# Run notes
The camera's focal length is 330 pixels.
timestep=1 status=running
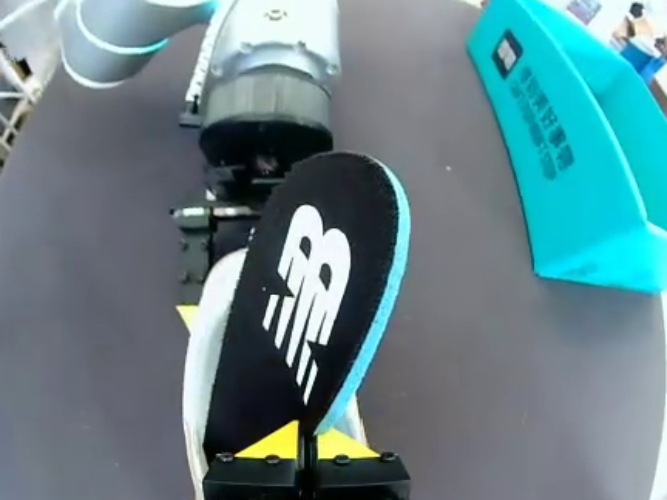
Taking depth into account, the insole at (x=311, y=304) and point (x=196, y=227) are 5 inches apart.
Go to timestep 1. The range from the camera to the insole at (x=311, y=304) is 4 inches.
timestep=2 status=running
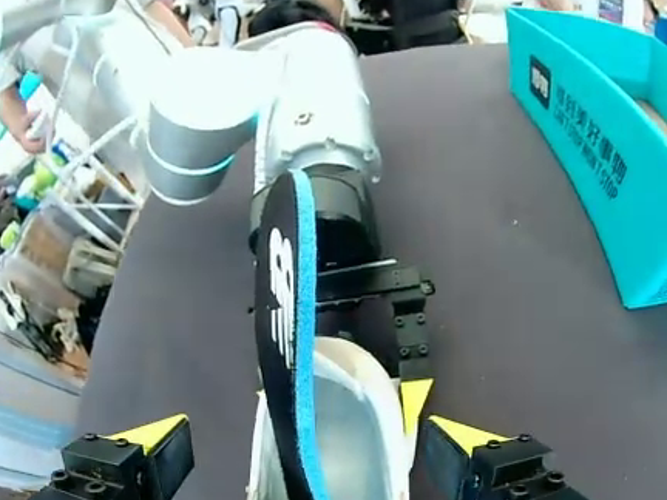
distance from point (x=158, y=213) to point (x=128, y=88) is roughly 10 inches
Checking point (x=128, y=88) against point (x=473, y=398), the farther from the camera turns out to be point (x=128, y=88).
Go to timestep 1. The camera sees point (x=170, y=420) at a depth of 8 inches.
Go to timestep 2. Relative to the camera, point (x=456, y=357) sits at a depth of 9 inches.
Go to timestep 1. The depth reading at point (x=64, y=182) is 10 inches.
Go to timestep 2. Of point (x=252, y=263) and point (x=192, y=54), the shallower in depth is point (x=192, y=54).
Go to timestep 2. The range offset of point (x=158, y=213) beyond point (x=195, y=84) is 10 inches.
